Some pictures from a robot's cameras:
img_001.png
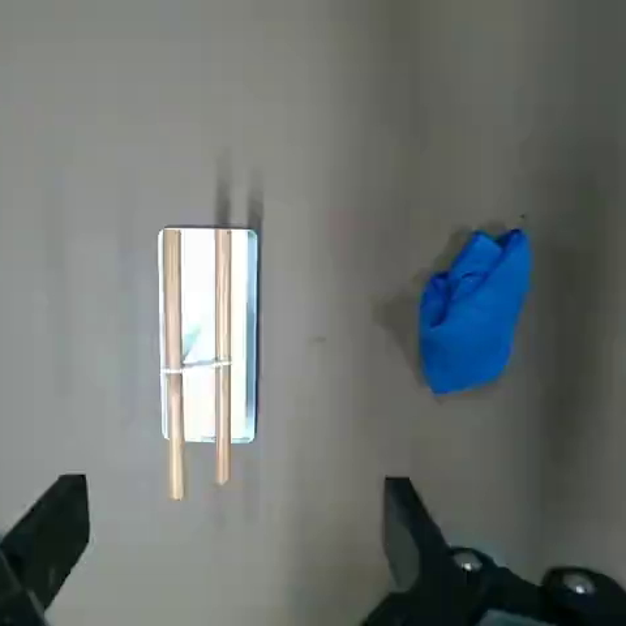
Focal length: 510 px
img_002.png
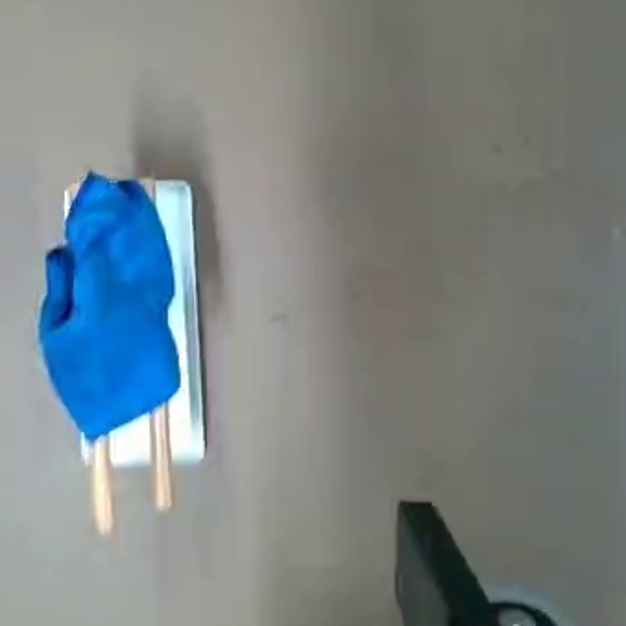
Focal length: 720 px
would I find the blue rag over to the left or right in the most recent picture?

left

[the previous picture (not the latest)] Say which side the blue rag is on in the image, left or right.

right

